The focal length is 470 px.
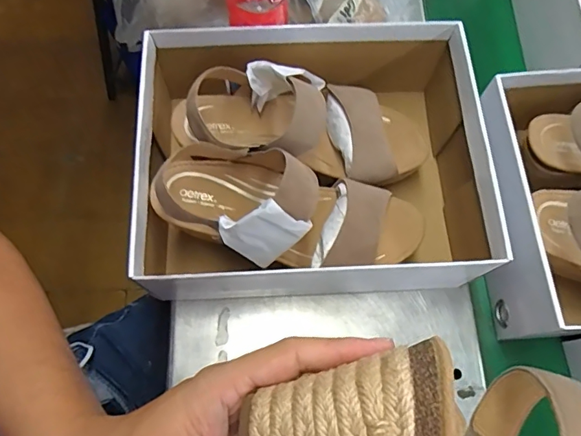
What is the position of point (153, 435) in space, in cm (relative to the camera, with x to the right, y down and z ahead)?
(-5.6, 8.8, 19.1)

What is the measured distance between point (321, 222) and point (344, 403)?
280 millimetres

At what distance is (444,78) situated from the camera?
1.624ft

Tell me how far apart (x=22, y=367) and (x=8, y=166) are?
1.257 meters

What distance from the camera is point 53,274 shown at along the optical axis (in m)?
1.238

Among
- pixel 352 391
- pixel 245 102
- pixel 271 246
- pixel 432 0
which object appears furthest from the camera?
pixel 432 0

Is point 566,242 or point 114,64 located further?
point 114,64

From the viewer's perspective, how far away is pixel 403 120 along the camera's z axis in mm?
478

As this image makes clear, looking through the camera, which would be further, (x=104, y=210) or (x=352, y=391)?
(x=104, y=210)

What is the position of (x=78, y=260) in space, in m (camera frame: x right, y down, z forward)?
(-0.573, 0.114, 1.258)

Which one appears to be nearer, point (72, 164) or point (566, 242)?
point (566, 242)

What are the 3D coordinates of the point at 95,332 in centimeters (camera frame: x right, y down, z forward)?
(-21.6, 12.7, 51.5)

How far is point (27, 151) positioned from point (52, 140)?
80 millimetres

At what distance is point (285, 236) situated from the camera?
379 millimetres

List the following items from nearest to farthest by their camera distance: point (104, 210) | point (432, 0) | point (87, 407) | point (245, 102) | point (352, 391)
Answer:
1. point (352, 391)
2. point (87, 407)
3. point (245, 102)
4. point (432, 0)
5. point (104, 210)

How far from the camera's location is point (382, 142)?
0.447 m

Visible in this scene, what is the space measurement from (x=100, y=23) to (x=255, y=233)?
40.46 inches

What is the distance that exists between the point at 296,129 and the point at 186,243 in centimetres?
16.7

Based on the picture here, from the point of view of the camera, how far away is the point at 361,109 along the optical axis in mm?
453

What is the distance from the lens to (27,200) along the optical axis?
1277 millimetres

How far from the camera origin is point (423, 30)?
0.450 m

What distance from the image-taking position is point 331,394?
17.9 centimetres

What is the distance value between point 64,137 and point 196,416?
1.276m
